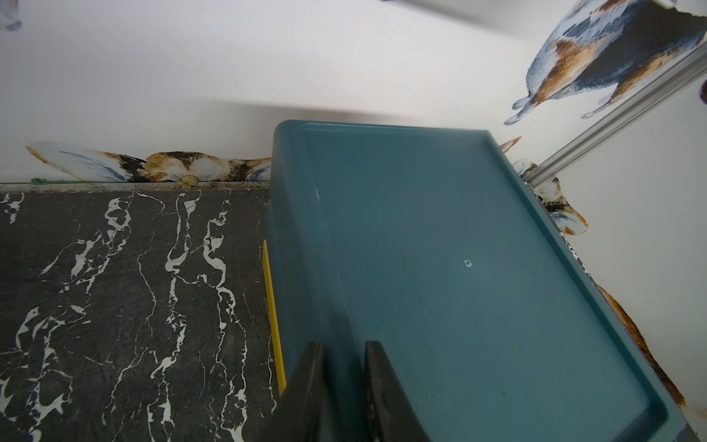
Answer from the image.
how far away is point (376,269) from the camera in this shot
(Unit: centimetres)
12.1 centimetres
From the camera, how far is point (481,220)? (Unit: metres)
0.156 metres
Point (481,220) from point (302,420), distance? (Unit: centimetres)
14.4 centimetres
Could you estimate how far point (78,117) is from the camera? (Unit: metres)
0.255 metres
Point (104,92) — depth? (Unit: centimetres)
24.1 centimetres
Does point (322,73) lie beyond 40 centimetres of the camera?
no
